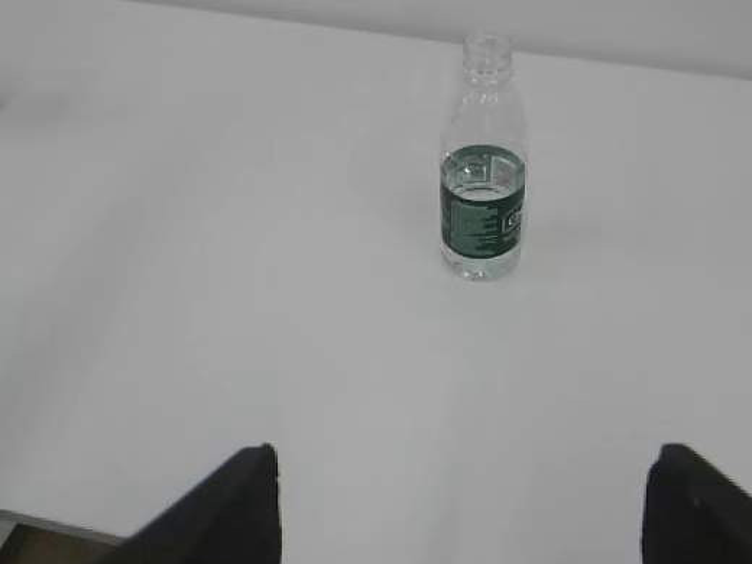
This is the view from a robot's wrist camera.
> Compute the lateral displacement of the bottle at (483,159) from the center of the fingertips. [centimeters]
Should be 2.2 centimeters right.
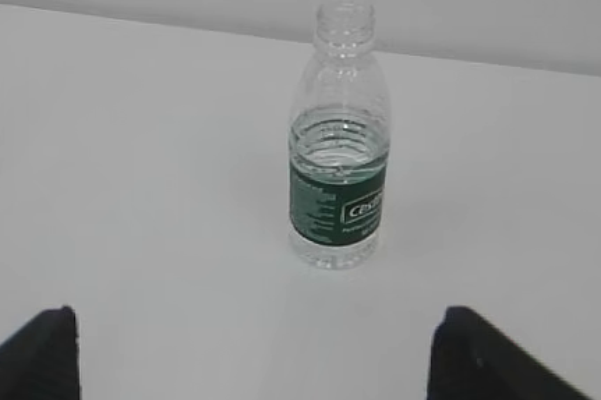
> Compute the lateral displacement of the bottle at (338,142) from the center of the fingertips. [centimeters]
Should be 5.3 centimeters right.
